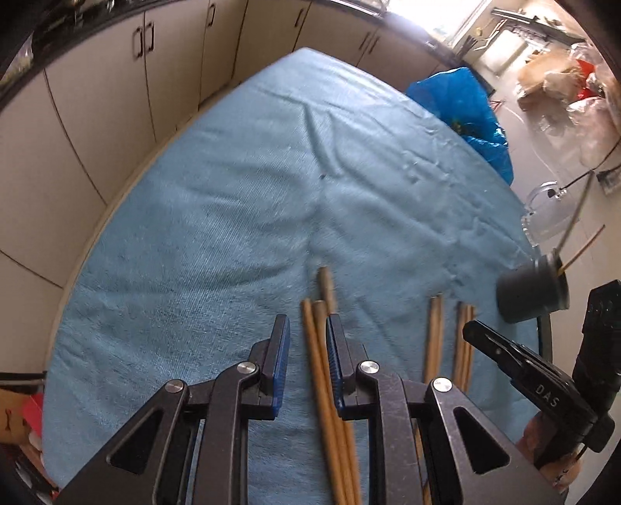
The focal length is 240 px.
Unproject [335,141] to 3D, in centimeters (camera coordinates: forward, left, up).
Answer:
(23.3, -2.9, 12.7)

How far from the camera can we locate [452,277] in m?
0.221

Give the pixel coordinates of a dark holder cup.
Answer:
(532, 291)

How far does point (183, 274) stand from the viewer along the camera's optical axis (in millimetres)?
139

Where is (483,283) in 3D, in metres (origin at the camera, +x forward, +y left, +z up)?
(0.242, -0.222, -0.030)

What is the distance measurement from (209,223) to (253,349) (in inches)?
4.00

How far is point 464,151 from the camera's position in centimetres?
36.4

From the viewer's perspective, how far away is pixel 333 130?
0.239 meters

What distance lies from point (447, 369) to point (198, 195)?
0.866 ft

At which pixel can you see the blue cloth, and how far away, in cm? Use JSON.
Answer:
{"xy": [217, 218], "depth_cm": 16.1}

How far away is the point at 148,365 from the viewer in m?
0.111

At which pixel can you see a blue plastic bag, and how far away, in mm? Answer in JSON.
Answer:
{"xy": [466, 105], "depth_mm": 498}

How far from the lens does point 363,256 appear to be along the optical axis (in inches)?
7.50

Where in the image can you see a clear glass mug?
(547, 214)

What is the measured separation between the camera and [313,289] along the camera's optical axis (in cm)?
16.7

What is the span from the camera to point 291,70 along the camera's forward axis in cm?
27.1

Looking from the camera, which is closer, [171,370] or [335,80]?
[171,370]

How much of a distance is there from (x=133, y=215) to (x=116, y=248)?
0.027 m

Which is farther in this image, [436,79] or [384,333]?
[436,79]

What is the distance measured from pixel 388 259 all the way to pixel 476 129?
73.0 cm

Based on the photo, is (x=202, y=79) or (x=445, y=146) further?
(x=202, y=79)
